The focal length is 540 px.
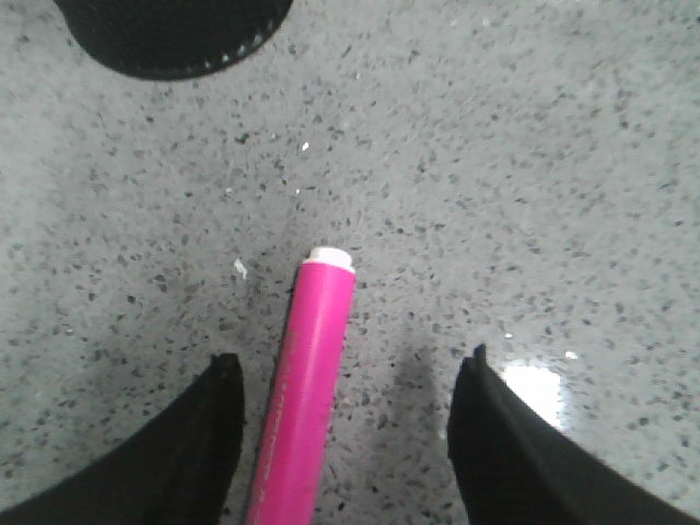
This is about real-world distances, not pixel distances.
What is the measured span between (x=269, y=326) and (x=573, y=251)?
0.09 m

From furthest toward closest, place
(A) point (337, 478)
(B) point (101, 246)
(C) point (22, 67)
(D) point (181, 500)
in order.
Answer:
(C) point (22, 67), (B) point (101, 246), (A) point (337, 478), (D) point (181, 500)

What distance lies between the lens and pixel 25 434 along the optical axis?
0.15 meters

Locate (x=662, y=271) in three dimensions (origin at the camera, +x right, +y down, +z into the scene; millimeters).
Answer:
(89, 9, 155)

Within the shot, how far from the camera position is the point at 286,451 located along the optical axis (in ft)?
0.43

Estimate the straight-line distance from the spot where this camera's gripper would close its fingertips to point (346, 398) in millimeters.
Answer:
33

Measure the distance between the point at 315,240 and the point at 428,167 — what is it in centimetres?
4.1

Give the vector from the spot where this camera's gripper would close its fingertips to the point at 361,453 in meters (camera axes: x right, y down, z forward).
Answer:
(0.003, 0.023, 0.027)

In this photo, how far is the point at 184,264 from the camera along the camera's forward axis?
0.16m

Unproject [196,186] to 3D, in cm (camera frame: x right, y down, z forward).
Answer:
(-4.8, -1.7, 16.8)

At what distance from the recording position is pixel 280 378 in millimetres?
139

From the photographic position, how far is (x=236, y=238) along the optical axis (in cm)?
16.3

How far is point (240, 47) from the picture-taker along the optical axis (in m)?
0.18

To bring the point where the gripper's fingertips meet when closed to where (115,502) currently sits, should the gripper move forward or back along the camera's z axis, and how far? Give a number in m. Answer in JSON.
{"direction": "back", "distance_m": 0.053}

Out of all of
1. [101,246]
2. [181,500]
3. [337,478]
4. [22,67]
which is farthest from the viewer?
[22,67]

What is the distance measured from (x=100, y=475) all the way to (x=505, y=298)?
0.12 m

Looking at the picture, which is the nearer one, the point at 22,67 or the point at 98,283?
the point at 98,283

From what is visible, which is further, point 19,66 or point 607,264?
point 19,66

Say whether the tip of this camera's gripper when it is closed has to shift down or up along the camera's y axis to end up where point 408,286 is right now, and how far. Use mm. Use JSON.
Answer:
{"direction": "up", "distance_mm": 20}

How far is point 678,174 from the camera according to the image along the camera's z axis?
163 millimetres

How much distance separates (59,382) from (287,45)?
0.12 meters

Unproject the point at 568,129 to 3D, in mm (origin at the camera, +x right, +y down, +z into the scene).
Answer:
(67, -35, 168)

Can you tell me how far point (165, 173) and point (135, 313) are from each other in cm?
4.4

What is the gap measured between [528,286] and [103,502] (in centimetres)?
12.3

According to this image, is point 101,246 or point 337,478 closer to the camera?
point 337,478

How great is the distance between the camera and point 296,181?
167mm

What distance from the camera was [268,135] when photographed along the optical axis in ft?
0.56
